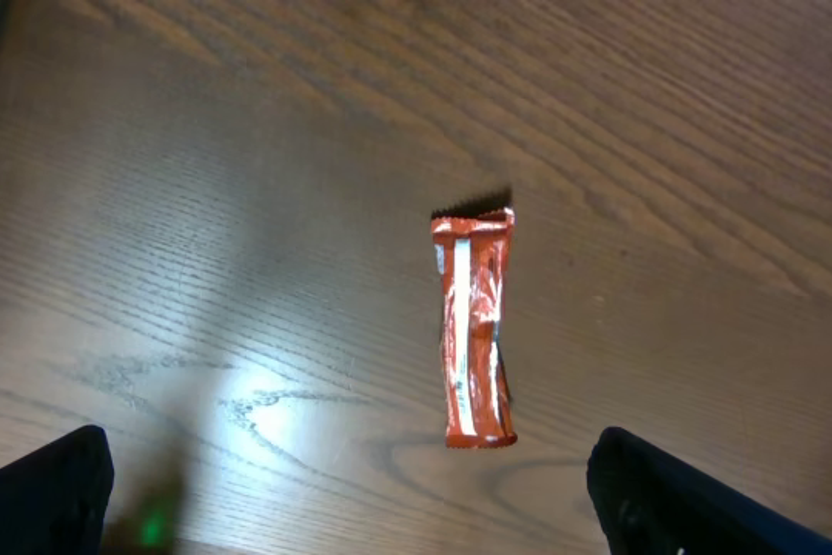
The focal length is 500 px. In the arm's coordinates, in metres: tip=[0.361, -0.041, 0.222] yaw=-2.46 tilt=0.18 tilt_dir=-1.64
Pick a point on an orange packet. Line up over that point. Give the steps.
Orange packet: pixel (473, 239)
Spot straight below the gripper: (301, 214)
Error right in the image ~ 0.107 m
Error up in the image ~ -0.013 m
Image right, in the arm's axes = (cos(yaw), sin(yaw)) = (cos(-2.46), sin(-2.46)) = (-0.777, -0.630)
Image up, in the arm's axes = (-sin(yaw), cos(yaw)) = (0.630, -0.777)
Move = error right * image right + error up * image up = 0.107 * (-0.777, -0.630) + (-0.013) * (0.630, -0.777) = (-0.091, -0.057) m
New position = tip + move = (0.361, -0.041) + (-0.091, -0.057) = (0.270, -0.098) m
Length of the move = sqrt((-0.091)**2 + (-0.057)**2) = 0.107 m
Lined up before the move (within 0.02 m)? 0.107 >= 0.02, so no
